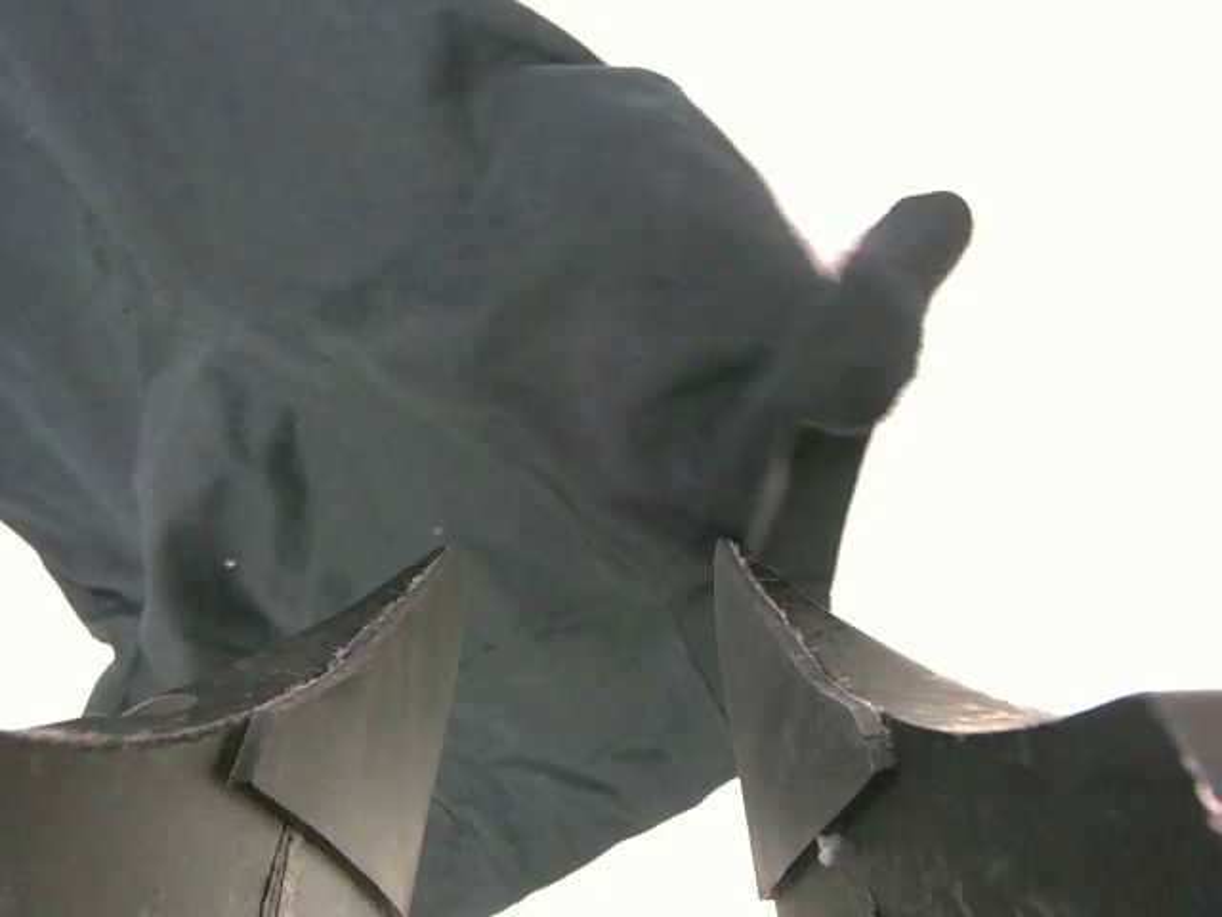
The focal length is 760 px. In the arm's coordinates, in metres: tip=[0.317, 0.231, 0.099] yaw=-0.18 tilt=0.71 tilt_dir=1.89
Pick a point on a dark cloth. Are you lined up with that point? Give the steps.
Dark cloth: pixel (375, 281)
Spot straight below the gripper: (678, 483)
Error right in the picture ≈ -0.096 m
Error up in the picture ≈ 0.052 m
Picture right, in the arm's axes = (cos(yaw), sin(yaw)) = (cos(-0.18), sin(-0.18)) = (0.984, -0.179)
Picture up, in the arm's axes = (-sin(yaw), cos(yaw)) = (0.179, 0.984)
Move = error right * picture right + error up * picture up = -0.096 * (0.984, -0.179) + 0.052 * (0.179, 0.984) = (-0.085, 0.068) m
Target = tip + move = (0.317, 0.231) + (-0.085, 0.068) = (0.232, 0.299) m
Distance to move = sqrt((-0.085)^2 + 0.068^2) = 0.109 m
Lined up (within 0.02 m)? 0.109 >= 0.02, so no
